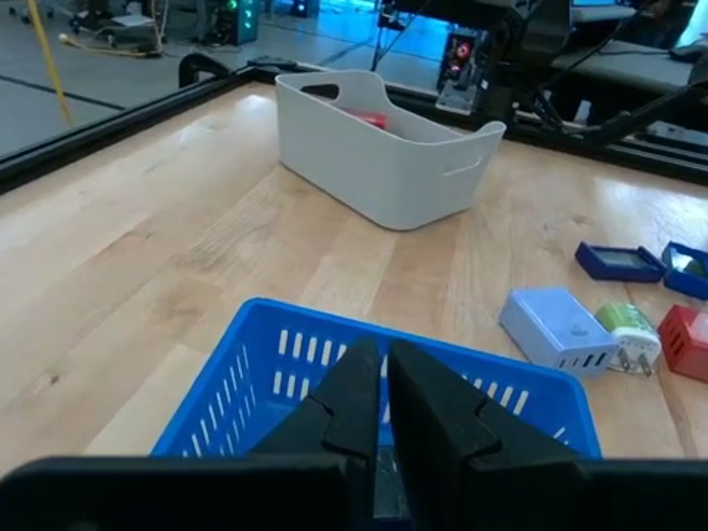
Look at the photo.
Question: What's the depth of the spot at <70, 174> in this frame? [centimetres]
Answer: The depth is 41.3 centimetres.

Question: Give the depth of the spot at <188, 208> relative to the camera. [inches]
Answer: Maybe 15.7 inches.

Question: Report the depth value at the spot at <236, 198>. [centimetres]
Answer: Depth: 42.6 centimetres.

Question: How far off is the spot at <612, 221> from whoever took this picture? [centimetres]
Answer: 52.0 centimetres, roughly.

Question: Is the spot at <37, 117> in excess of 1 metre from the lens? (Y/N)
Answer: Y

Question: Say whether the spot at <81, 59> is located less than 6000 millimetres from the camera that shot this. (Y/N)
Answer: Y

